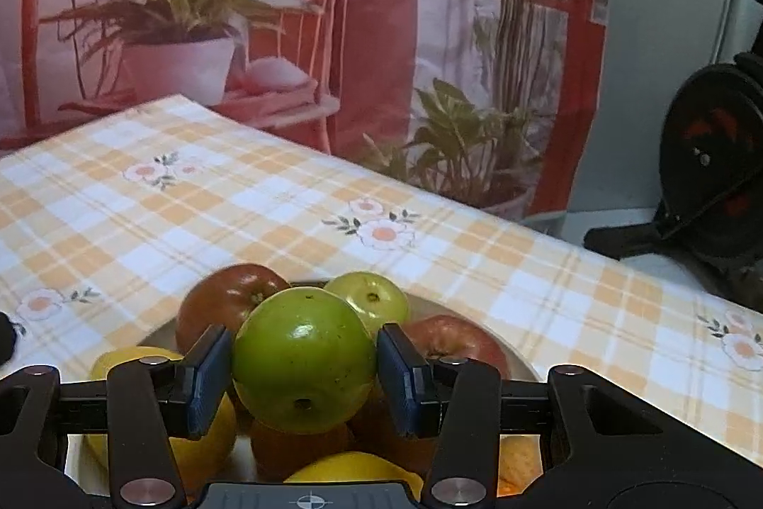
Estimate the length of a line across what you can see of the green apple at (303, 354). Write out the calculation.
Actual size ~ 4.1 cm
Edges: (303, 287), (303, 433)
Size in the image = 433 - 287 = 146 px
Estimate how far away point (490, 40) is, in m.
0.742
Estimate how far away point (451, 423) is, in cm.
7.5
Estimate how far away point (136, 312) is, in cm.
28.9
